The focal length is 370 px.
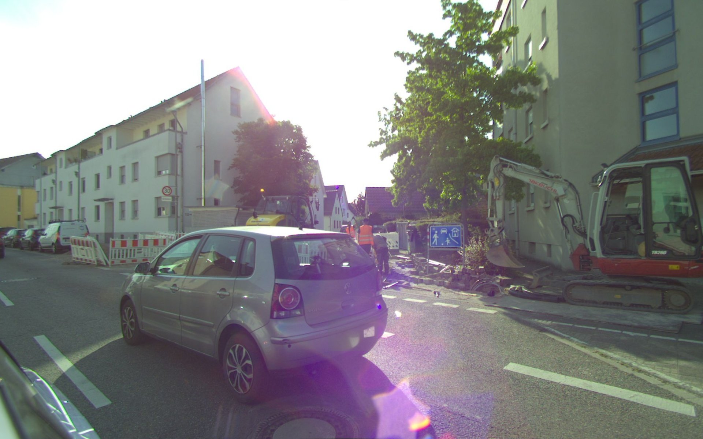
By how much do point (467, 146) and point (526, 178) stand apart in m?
6.14

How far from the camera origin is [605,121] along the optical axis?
11174 millimetres

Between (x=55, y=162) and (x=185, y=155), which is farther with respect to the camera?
(x=55, y=162)

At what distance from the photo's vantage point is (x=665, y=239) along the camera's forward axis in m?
6.00

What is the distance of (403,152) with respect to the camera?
45.9ft

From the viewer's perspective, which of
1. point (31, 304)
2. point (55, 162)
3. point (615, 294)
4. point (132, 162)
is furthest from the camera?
point (55, 162)

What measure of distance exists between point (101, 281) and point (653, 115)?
57.4 ft

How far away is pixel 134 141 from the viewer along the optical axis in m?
30.6

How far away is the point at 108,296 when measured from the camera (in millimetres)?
8378

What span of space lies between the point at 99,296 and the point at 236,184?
17477 mm

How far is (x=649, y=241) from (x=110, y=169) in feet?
114

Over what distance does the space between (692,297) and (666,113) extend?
8.43 meters

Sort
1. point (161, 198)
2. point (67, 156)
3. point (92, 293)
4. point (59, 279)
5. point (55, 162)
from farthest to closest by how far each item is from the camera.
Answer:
point (55, 162) → point (67, 156) → point (161, 198) → point (59, 279) → point (92, 293)

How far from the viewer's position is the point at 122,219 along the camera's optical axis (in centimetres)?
2907

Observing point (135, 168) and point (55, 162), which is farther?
point (55, 162)

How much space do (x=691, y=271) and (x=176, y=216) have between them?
23069mm

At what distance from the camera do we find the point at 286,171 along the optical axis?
2506 centimetres

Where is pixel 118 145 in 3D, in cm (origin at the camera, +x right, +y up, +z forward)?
(-1851, 574, 2976)

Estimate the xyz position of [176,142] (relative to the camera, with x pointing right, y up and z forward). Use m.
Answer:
(-10.51, 4.53, 22.62)

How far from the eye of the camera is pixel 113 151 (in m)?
30.1

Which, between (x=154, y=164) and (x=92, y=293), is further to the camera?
(x=154, y=164)

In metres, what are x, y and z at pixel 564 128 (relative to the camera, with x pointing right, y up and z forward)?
(6.80, 2.72, 11.36)

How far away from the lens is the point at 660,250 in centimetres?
599
